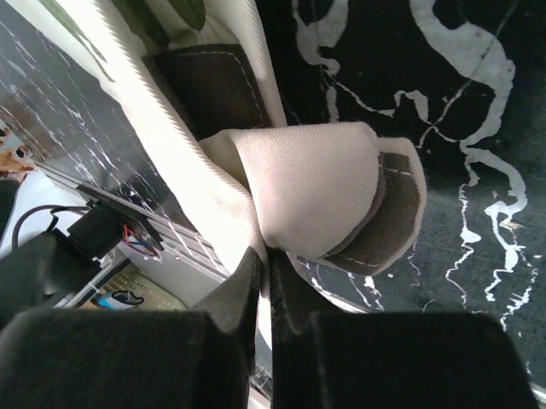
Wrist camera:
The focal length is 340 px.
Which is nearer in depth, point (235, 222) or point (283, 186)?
point (283, 186)
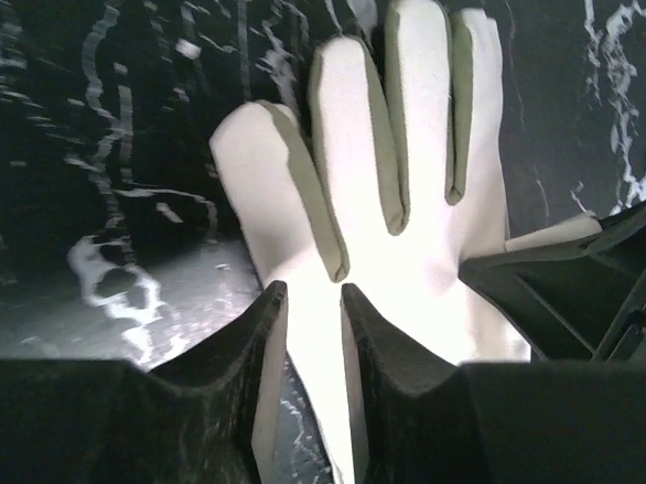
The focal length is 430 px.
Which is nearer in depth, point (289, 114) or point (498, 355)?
point (289, 114)
